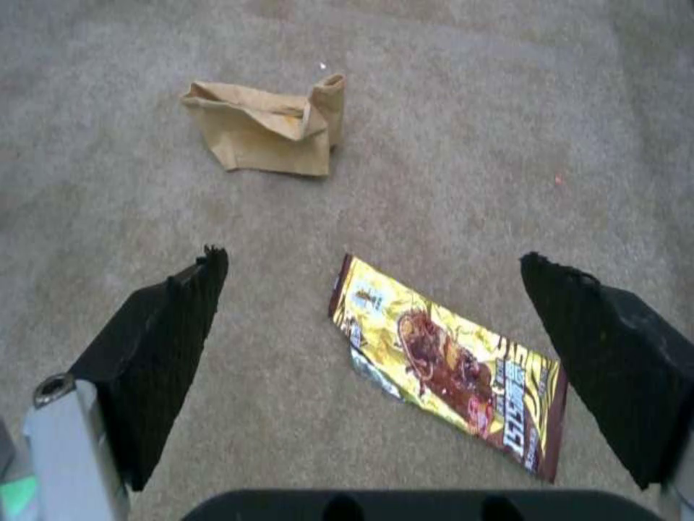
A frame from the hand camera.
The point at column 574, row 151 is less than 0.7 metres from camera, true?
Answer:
yes
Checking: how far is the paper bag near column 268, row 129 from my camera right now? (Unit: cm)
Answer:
~38 centimetres
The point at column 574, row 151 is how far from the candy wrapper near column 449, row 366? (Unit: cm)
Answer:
~29 centimetres
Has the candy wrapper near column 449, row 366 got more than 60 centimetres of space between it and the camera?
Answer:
no
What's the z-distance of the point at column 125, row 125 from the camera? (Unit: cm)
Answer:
~46 centimetres
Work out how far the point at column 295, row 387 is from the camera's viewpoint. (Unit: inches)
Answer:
~12 inches
